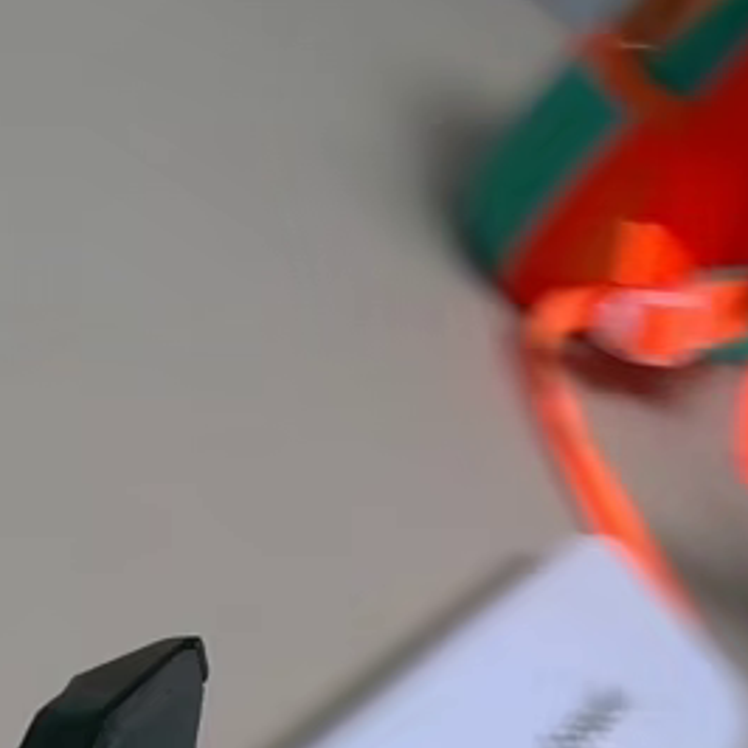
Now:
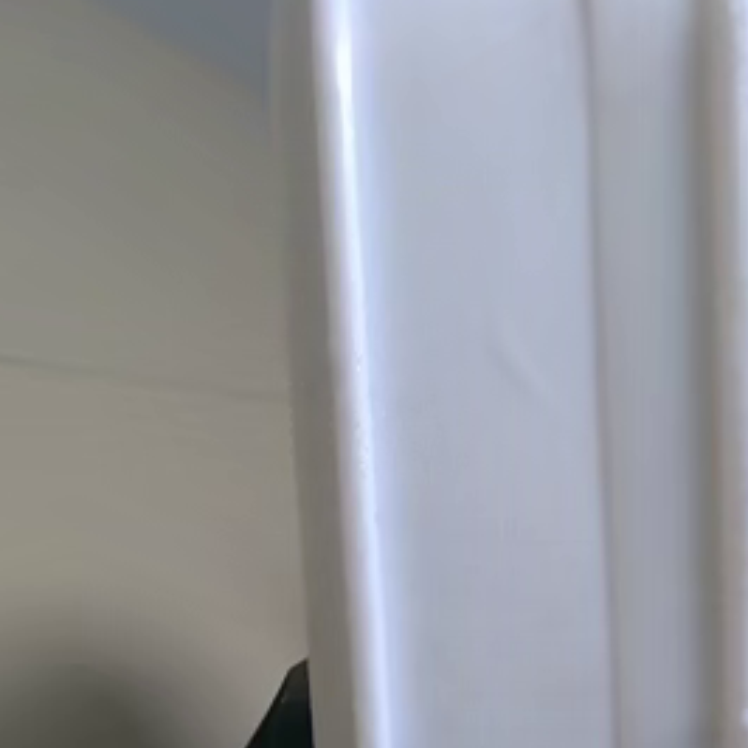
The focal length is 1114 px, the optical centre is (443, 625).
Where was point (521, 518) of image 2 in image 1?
out of view
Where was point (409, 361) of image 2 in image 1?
out of view
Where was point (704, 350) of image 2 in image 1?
out of view
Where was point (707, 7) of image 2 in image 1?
out of view
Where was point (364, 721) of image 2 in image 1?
moved
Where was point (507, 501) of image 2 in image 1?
out of view
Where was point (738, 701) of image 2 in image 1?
moved
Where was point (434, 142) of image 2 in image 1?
out of view
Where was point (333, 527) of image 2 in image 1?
moved
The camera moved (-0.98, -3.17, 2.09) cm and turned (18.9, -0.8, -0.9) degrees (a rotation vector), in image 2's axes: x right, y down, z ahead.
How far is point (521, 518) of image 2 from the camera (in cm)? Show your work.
Match in image 1: out of view, so can't triangulate
Depth ≈ 6.1 cm
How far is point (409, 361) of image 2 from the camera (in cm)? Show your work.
Match in image 1: out of view, so can't triangulate
Depth ≈ 6.0 cm
